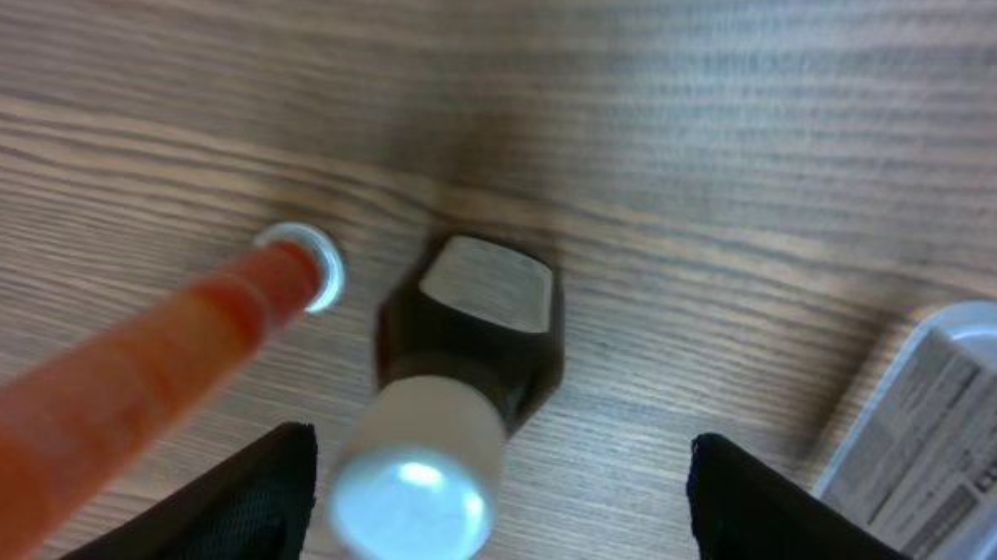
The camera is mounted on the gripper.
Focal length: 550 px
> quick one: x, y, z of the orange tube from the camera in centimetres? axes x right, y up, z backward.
[-7.9, -3.0, -9.8]
